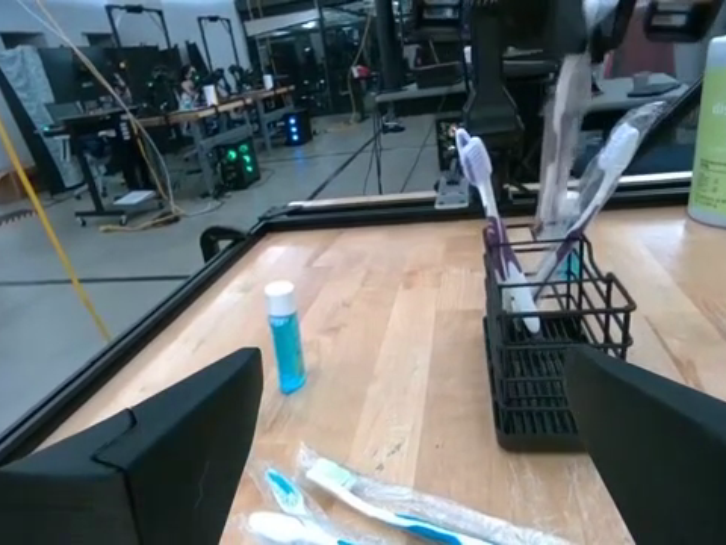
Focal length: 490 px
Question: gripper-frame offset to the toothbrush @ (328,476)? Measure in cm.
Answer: 3.4 left, 17.1 down, 15.5 forward

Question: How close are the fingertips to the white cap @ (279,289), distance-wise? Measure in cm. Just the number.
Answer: 29.1

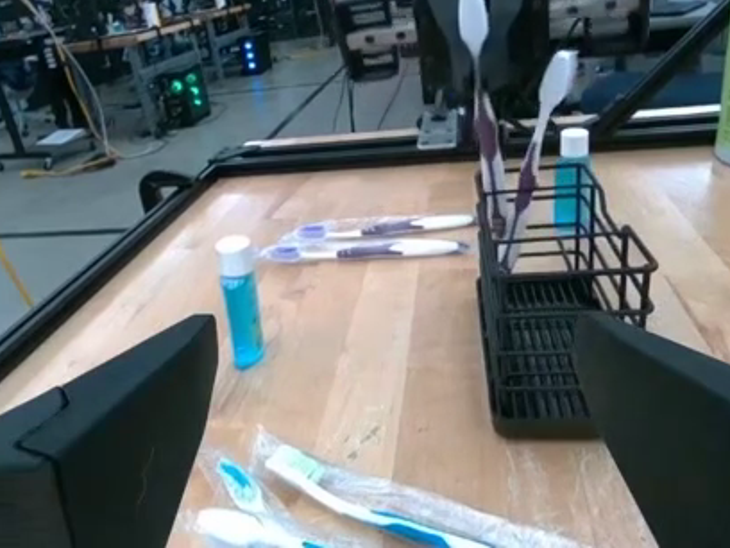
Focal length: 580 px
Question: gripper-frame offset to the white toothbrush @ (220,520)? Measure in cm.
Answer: 6.8 left, 17.2 down, 11.8 forward

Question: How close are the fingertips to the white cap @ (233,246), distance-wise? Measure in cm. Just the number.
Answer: 28.8

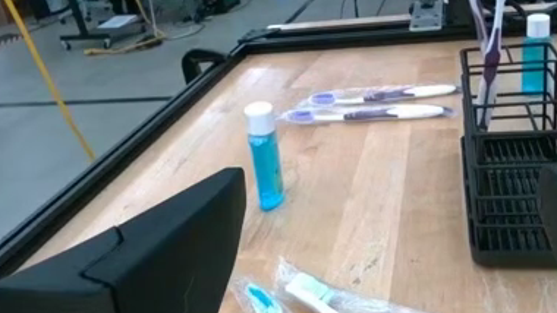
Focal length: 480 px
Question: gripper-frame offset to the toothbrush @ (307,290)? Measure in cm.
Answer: 3.6 left, 17.1 down, 15.5 forward

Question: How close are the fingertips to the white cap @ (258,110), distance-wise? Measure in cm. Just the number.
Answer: 28.9

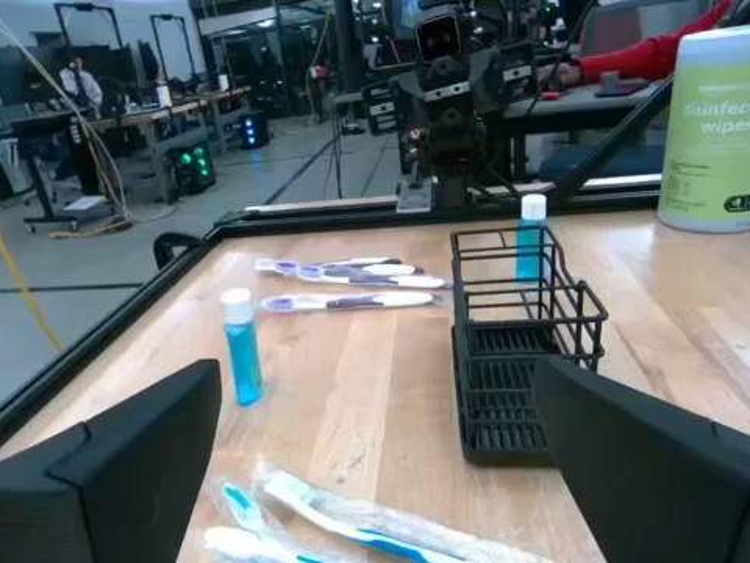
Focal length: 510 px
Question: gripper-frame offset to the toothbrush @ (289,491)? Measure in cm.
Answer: 3.4 left, 17.0 down, 15.3 forward

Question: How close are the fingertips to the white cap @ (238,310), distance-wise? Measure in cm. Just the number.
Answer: 28.4

